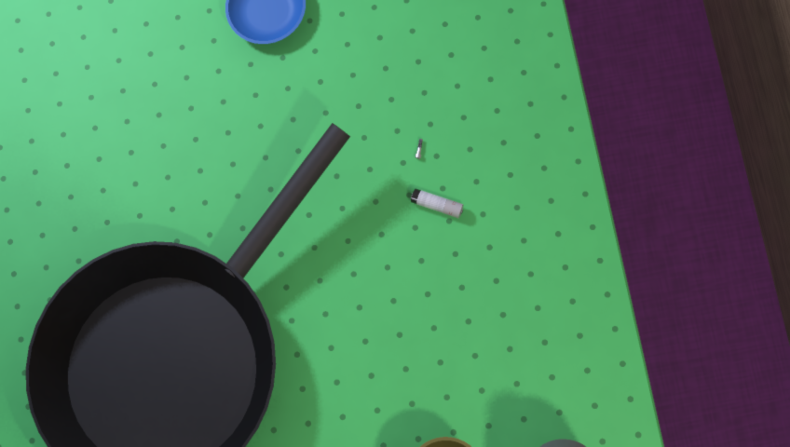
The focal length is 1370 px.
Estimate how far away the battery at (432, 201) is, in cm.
134.4
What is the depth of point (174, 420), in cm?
131.1
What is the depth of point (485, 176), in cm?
133.9
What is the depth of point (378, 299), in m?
1.32
